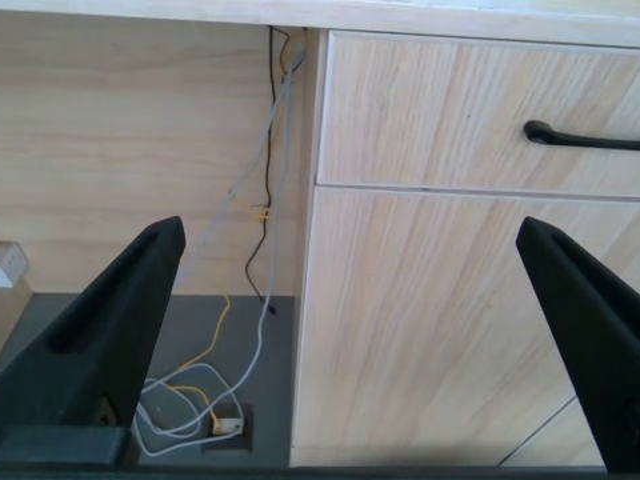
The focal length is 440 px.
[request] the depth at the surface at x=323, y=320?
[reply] 520 millimetres
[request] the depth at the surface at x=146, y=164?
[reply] 975 millimetres
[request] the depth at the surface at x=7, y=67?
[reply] 825 millimetres
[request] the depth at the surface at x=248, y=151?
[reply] 949 millimetres
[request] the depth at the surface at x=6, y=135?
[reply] 925 millimetres
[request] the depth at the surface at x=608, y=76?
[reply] 312 millimetres
